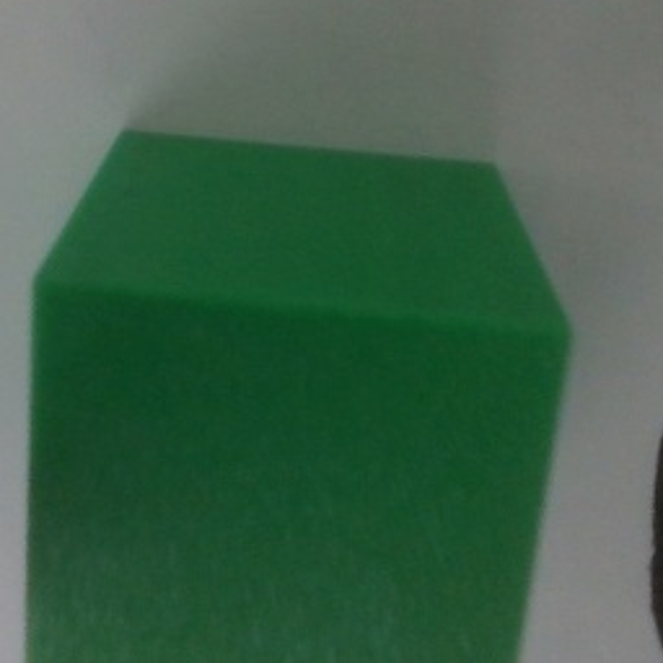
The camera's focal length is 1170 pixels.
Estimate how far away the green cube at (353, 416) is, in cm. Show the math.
Actual size ≈ 5.0 cm
Edge pixels: (34, 409), (552, 421)
Apparent size = √((552 - 34)² + (421 - 409)²) = 518 px
Distance = focal length × actual size / apparent size = 1170 × 5.0 / 518 = 11.3 cm
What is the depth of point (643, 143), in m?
0.153
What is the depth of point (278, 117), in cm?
15.3
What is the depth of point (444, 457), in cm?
11.1
